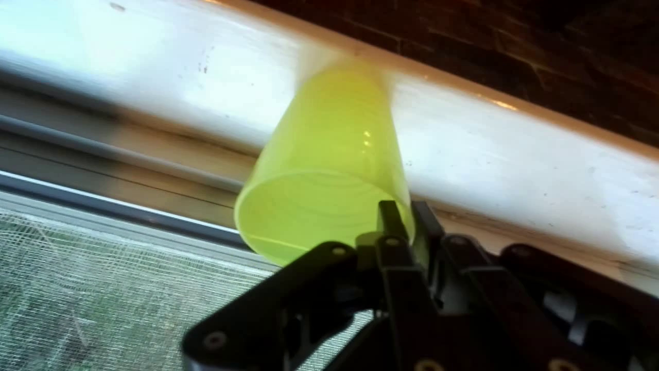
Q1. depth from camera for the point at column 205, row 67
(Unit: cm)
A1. 20.8 cm

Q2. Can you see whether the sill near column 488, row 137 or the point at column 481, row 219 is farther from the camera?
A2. the point at column 481, row 219

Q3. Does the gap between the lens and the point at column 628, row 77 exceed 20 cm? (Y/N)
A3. Y

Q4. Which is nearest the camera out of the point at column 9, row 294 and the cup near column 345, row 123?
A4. the cup near column 345, row 123

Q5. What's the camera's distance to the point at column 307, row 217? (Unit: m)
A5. 0.200 m

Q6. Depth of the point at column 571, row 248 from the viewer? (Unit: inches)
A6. 11.4 in

